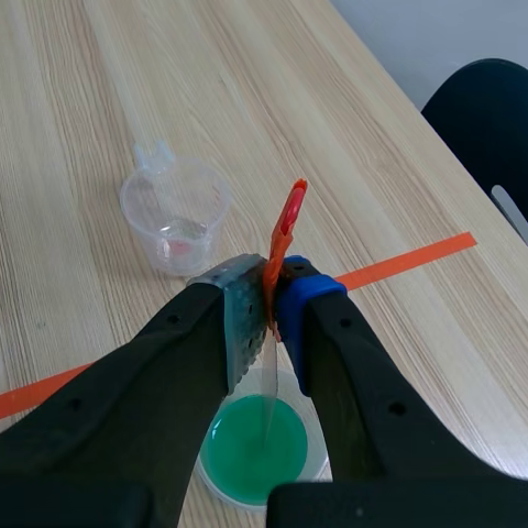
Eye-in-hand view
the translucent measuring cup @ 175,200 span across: 9.2 centimeters
